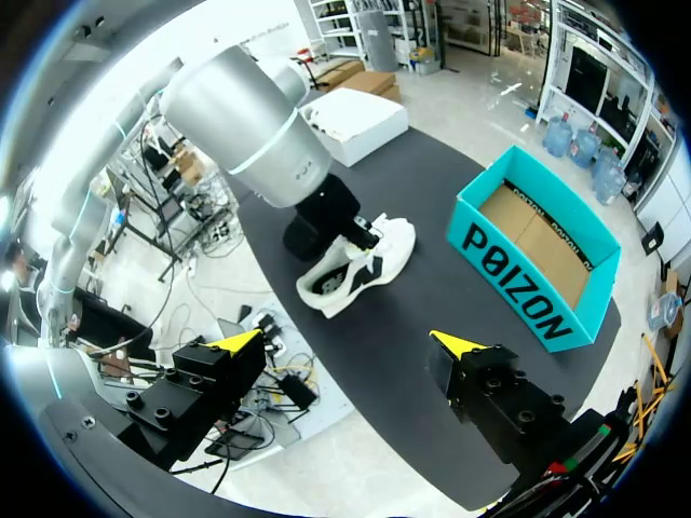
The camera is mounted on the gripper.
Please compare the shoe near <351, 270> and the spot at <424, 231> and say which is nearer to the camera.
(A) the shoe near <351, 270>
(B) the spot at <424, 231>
(A) the shoe near <351, 270>
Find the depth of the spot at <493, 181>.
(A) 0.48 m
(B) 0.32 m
(A) 0.48 m
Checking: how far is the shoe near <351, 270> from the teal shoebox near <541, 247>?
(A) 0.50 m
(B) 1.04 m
(A) 0.50 m
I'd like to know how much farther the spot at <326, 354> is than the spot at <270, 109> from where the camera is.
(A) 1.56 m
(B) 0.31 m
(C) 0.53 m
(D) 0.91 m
(B) 0.31 m
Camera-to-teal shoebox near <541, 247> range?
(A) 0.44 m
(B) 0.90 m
(A) 0.44 m
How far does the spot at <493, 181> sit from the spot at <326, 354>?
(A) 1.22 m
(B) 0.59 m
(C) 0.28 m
(B) 0.59 m
